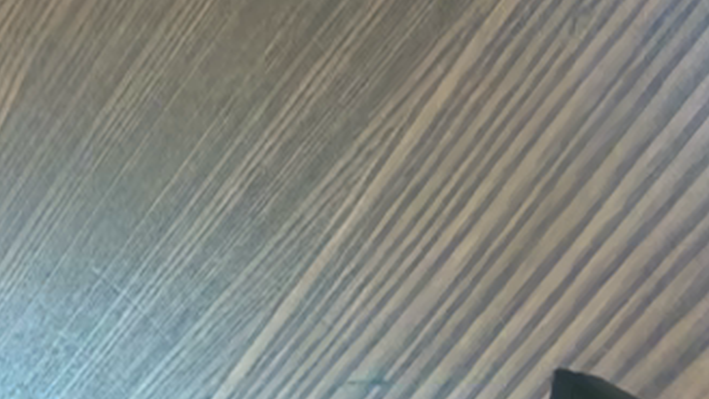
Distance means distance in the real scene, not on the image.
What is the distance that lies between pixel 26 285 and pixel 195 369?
0.230 feet

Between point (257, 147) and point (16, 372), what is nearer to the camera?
point (257, 147)

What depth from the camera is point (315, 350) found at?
24.0 cm

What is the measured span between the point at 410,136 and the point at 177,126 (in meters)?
0.077

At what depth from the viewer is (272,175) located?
0.230m

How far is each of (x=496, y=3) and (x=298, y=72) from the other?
0.206 ft

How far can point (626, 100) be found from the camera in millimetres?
218

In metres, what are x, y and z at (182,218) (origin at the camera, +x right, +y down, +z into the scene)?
(-0.059, 0.007, 0.235)

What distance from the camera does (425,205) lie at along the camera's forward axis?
0.228 m

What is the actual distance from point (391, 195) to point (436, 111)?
0.030 meters

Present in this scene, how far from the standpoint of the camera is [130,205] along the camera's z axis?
0.775 feet

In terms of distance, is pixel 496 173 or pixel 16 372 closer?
pixel 496 173

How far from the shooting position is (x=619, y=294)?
228 millimetres

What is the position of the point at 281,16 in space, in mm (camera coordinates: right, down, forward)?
(-24, -59, 220)

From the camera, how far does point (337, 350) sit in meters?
0.239

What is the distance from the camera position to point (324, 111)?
0.225 metres

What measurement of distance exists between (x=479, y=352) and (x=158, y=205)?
11.5cm

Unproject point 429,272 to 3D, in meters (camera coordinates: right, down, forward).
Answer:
(0.023, 0.023, 0.232)

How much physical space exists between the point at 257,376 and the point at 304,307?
0.031 m

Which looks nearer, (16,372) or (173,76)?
(173,76)

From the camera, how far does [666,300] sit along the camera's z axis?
227mm
